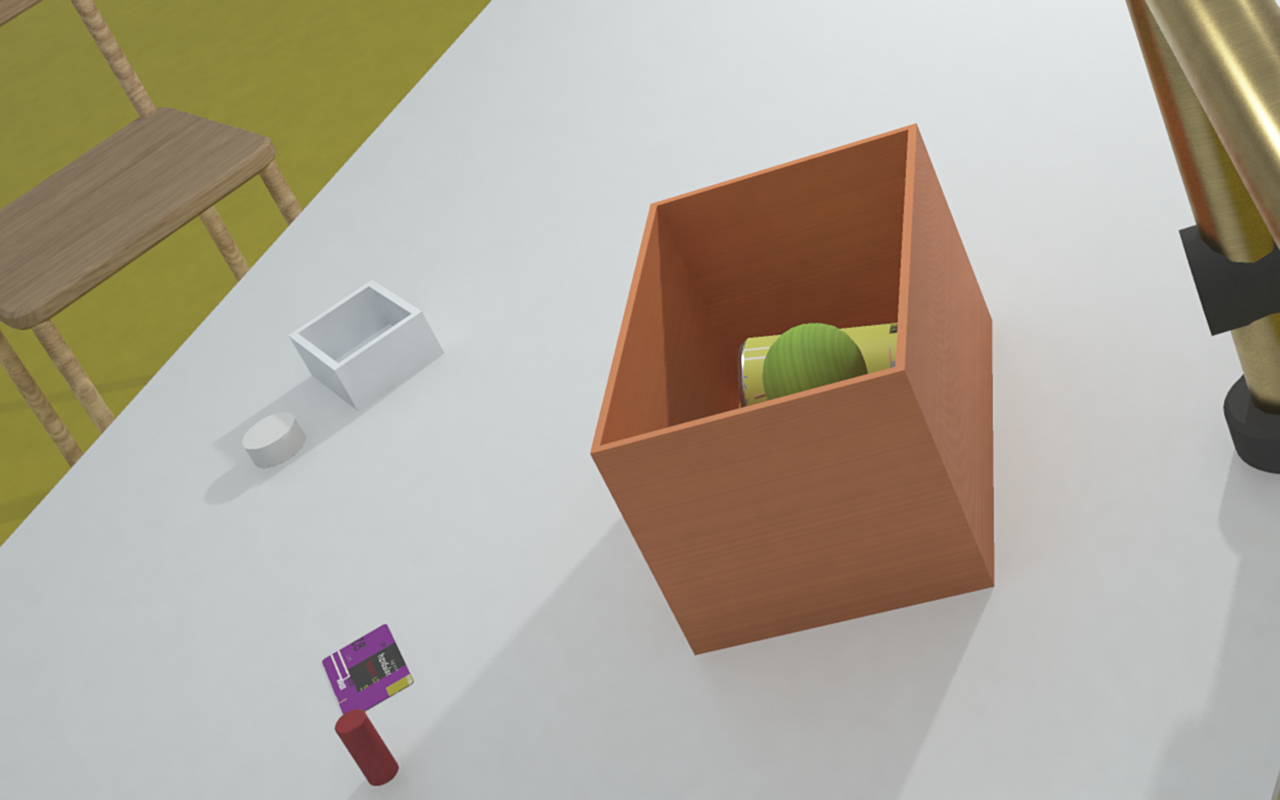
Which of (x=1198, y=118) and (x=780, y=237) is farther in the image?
(x=780, y=237)

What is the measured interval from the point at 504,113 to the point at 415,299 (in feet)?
1.146

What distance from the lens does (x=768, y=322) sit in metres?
1.592

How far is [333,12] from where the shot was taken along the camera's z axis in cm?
485.5

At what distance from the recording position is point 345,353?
194.6cm

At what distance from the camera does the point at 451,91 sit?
7.779 feet

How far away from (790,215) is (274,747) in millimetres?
519

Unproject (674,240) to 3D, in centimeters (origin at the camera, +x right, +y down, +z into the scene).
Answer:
(2.5, -11.5, 156.1)

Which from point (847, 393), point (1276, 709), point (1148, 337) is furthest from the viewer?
point (1148, 337)

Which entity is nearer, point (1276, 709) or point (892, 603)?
point (1276, 709)

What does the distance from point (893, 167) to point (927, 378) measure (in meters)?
0.252

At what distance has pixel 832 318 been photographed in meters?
1.583

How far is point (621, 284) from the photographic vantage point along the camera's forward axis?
72.74 inches

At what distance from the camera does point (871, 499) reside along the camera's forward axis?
1304 millimetres

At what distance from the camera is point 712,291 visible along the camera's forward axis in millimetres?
1583

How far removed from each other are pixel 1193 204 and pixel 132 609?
3.027 ft

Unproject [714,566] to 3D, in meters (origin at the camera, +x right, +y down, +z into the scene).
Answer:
(0.046, 0.104, 1.350)
